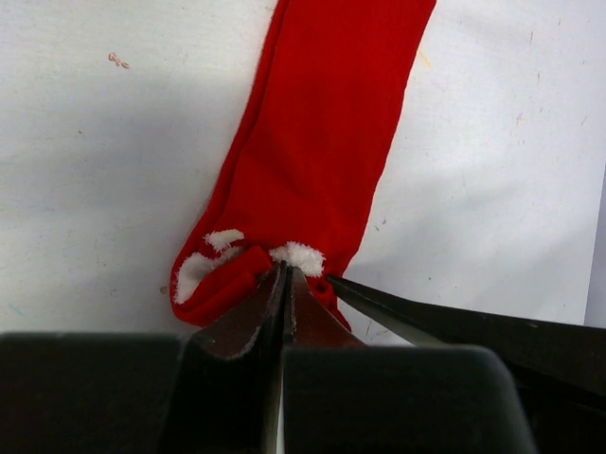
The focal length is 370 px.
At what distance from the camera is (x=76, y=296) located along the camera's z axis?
4.50 inches

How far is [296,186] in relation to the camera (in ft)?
0.499

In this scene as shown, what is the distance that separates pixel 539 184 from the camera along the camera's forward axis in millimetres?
349

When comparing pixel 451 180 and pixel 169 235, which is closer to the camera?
pixel 169 235

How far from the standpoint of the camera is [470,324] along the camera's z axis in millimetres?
128

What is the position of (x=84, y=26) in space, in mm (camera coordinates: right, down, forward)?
(-62, -58, 105)

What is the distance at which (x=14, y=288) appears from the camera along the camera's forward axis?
0.341 ft

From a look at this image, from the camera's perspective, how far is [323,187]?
6.38 inches

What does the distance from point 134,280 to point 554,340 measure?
0.134 meters

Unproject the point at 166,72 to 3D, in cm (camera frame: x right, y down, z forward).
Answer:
(-4.5, -5.2, 12.1)

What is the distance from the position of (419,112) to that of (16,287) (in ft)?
0.663

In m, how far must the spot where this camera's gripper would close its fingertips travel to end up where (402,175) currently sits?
0.101

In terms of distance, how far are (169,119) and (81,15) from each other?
36 millimetres

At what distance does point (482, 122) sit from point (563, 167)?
0.197 meters

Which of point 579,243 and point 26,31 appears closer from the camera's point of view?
point 26,31

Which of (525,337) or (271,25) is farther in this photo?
(271,25)

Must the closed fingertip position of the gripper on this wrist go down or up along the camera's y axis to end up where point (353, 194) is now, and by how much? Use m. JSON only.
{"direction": "up", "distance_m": 0.034}

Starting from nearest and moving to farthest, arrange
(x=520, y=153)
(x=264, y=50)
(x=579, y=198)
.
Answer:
(x=264, y=50) → (x=520, y=153) → (x=579, y=198)

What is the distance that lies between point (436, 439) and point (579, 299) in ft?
2.052

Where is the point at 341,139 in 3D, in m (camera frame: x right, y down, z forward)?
(0.018, -0.041, 0.167)

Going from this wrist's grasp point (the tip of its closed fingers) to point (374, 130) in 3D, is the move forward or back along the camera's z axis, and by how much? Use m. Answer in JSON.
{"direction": "forward", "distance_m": 0.031}

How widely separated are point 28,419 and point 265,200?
0.389ft

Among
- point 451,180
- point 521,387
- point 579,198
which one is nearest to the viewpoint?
point 521,387

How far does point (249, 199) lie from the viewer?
0.142 meters

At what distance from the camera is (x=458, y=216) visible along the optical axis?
0.258 meters

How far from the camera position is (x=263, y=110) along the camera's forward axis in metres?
0.143

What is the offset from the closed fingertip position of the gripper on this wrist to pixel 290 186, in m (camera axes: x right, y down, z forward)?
(0.001, -0.035, 0.002)
